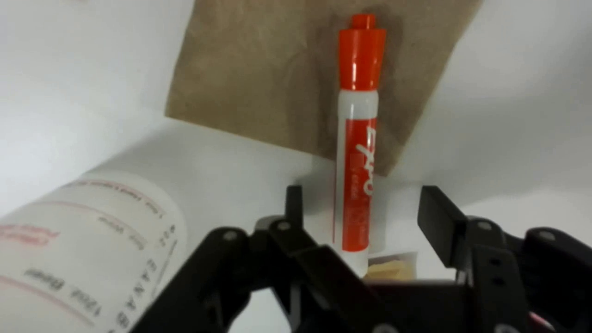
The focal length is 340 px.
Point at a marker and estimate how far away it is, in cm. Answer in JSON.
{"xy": [362, 37], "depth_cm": 12.6}
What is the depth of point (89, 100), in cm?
14.6
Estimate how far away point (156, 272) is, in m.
0.126
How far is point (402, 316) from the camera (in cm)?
8.3
